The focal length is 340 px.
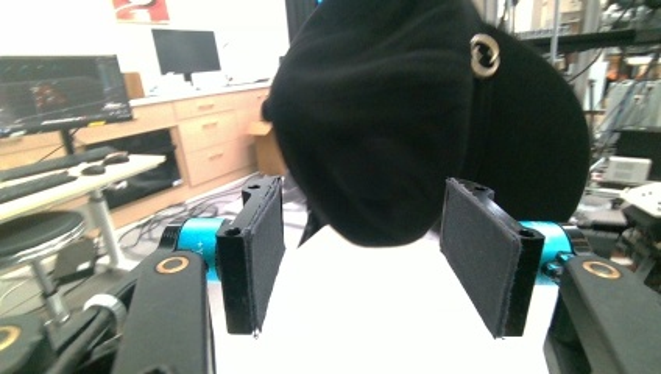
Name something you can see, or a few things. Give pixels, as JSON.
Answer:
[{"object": "small metal ring", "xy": [485, 53]}]

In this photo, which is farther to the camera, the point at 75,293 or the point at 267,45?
the point at 267,45

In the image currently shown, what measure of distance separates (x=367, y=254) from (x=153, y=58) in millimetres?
2912

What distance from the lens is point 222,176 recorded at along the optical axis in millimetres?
2990

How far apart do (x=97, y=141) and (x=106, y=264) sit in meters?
0.87

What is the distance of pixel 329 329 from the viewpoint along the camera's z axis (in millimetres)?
470

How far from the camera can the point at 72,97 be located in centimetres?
146.7

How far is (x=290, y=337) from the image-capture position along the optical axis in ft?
1.51

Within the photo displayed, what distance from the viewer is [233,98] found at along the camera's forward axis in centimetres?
300.4

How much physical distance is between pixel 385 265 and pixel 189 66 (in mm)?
2994

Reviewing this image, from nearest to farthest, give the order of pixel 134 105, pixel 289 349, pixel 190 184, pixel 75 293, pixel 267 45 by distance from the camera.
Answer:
pixel 289 349
pixel 75 293
pixel 134 105
pixel 190 184
pixel 267 45

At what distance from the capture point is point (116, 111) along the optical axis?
158.7 centimetres

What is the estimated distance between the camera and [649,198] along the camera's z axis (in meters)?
0.38

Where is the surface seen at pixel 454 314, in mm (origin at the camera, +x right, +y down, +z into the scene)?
(177, 182, 481)

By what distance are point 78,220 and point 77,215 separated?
1.81 inches

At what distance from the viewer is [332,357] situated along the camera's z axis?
425mm

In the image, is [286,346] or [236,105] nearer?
[286,346]

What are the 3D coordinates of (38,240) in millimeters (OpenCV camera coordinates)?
(-861, 159, 987)
